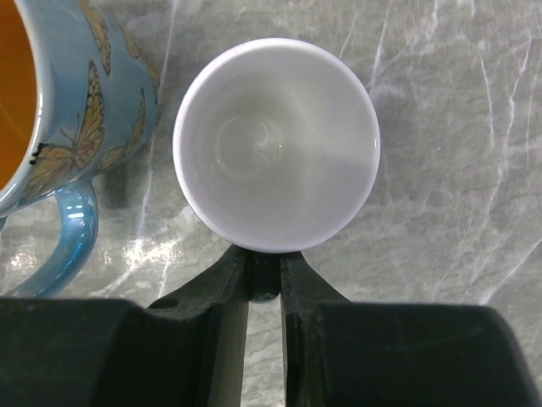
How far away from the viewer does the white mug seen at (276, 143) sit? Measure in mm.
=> approximately 174 mm
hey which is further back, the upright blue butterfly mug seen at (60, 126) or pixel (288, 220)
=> pixel (288, 220)
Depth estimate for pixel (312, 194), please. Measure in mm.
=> approximately 130 mm
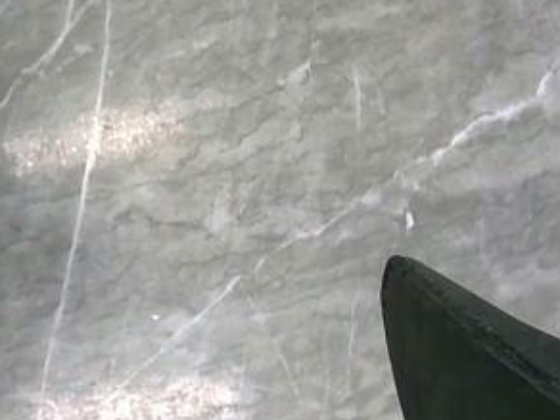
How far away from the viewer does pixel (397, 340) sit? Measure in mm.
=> approximately 145 mm
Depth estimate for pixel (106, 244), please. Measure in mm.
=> approximately 368 mm
